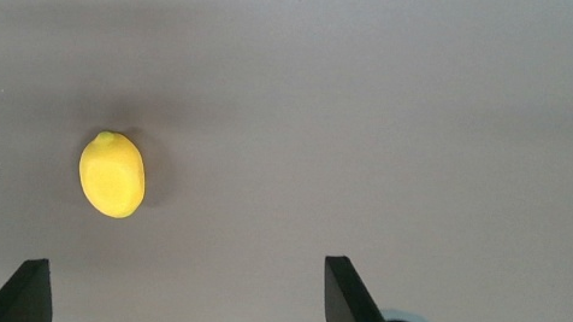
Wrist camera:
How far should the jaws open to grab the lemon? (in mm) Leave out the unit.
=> 62
